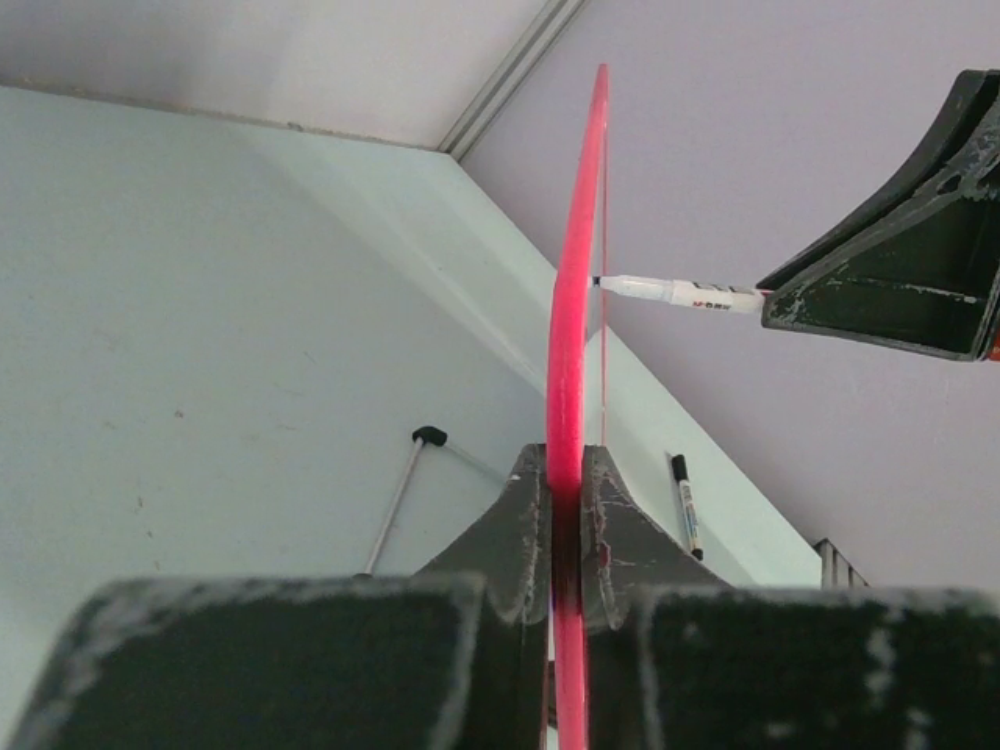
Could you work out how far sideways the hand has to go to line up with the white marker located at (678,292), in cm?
right by 4.2 cm
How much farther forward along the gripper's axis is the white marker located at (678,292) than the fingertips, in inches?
4.7 in
